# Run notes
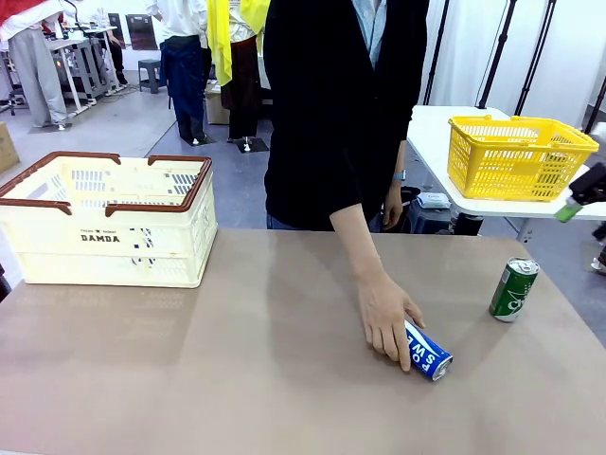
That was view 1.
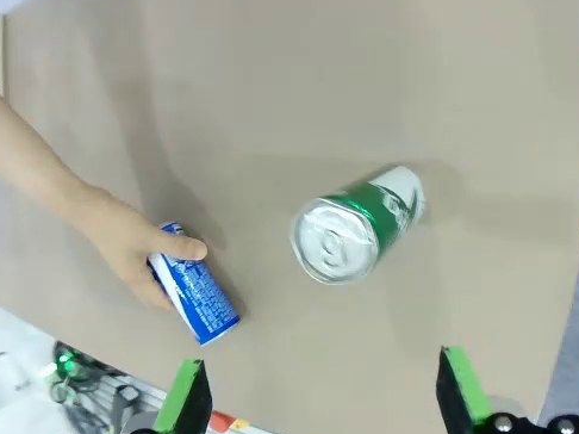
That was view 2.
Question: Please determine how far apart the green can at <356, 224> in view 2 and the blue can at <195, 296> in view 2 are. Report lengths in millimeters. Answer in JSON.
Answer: {"value_mm": 259}

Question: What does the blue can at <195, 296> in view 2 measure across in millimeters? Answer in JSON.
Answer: {"value_mm": 53}

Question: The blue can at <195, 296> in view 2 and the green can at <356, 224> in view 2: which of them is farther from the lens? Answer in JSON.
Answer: {"value": "blue can"}

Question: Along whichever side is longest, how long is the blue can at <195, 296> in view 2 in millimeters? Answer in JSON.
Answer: {"value_mm": 97}

